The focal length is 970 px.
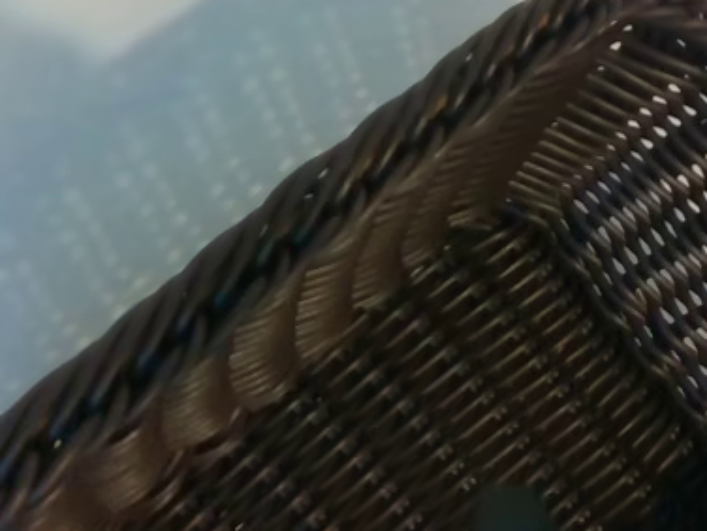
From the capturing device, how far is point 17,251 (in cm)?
25.9

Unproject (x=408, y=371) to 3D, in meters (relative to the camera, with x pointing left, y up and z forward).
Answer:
(-0.016, -0.030, 0.276)

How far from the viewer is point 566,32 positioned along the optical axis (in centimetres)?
20.8

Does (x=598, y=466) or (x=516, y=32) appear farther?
(x=598, y=466)

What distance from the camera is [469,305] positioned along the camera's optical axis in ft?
0.931

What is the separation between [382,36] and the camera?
0.301 m

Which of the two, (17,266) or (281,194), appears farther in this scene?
(17,266)

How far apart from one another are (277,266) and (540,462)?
12.9cm

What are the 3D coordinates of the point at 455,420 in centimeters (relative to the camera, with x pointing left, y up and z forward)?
(-2.9, -4.4, 27.9)

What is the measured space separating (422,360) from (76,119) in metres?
0.117

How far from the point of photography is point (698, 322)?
10.98 inches

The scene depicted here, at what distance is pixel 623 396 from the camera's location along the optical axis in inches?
11.53

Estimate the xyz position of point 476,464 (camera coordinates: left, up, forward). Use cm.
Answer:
(-3.5, -5.6, 27.8)

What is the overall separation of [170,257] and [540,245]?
4.21 inches

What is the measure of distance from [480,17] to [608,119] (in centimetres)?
8.4

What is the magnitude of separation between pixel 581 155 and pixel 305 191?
0.317 feet

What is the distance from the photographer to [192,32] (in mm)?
283

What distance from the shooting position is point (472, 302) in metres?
0.285

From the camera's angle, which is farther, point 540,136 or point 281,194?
point 540,136

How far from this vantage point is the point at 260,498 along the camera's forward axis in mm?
260

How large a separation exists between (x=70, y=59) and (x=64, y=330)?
0.247ft
